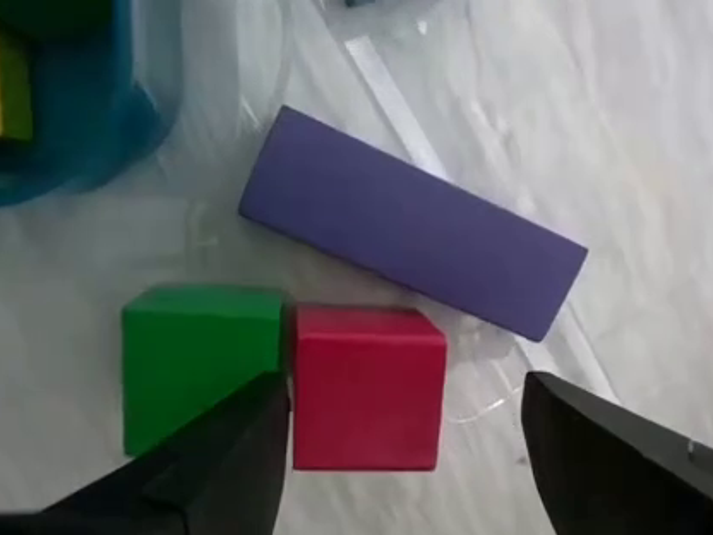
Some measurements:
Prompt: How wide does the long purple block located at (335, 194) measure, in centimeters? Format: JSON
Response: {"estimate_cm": 2.5}

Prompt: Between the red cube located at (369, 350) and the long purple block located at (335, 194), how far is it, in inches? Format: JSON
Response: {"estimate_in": 1.4}

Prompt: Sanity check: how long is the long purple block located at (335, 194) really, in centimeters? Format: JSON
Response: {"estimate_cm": 7.9}

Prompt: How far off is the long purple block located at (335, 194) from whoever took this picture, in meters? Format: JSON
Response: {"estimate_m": 0.123}

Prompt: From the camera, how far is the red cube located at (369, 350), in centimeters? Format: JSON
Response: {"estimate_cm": 11.4}

